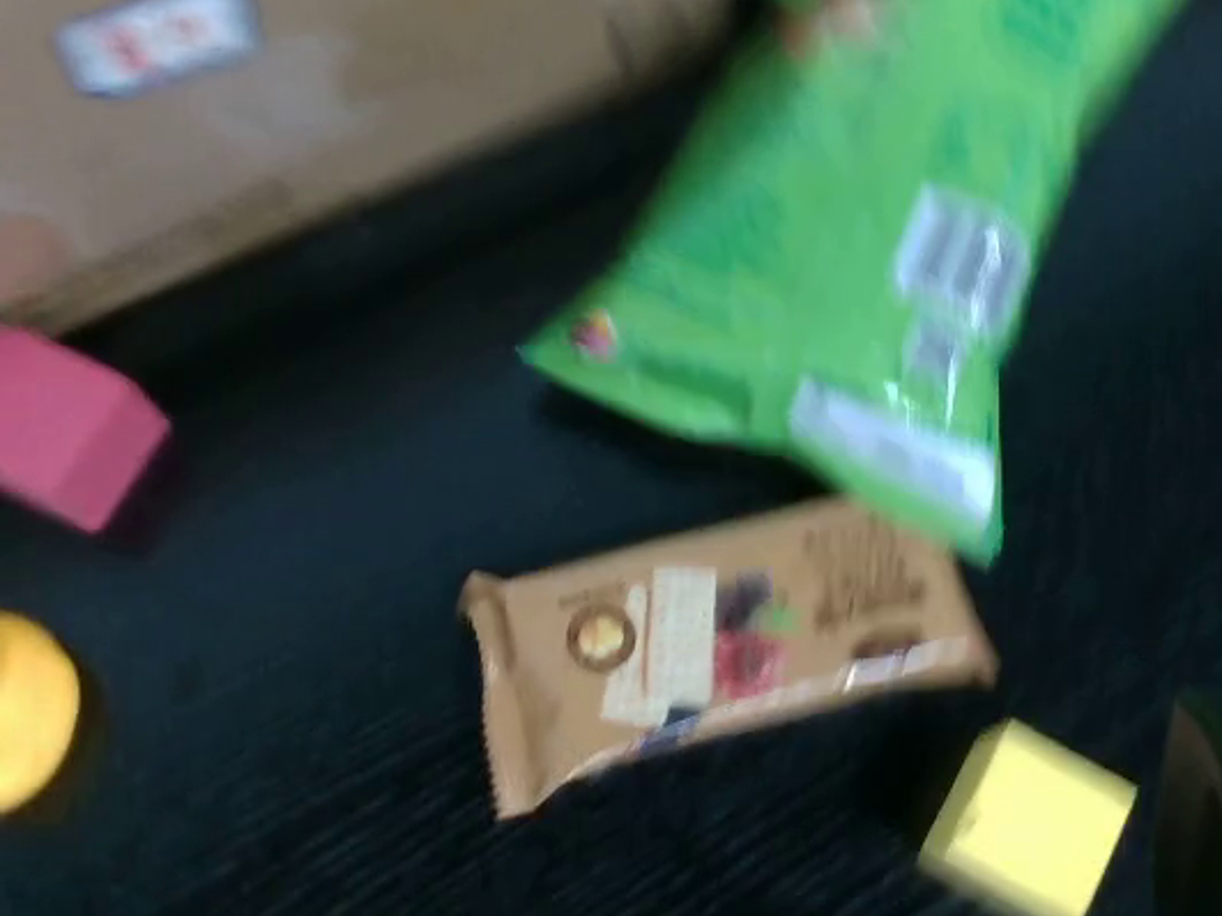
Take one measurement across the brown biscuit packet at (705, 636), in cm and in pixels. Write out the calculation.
Actual span ≈ 12.9 cm
Edge pixels: (485, 697), (953, 568)
Span in pixels = √((953 - 485)² + (697 - 568)²) = 485 px
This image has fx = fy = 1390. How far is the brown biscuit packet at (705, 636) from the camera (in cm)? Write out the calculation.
Distance = focal length · actual span / span in pixels = 1390 · 12.9 / 485 = 37.0 cm
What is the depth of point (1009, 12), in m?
0.432
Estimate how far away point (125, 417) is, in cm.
37.1
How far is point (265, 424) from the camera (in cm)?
40.0
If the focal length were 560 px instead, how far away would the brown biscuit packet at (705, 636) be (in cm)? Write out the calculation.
Distance = focal length · actual span / span in pixels = 560 · 12.9 / 485 = 14.9 cm
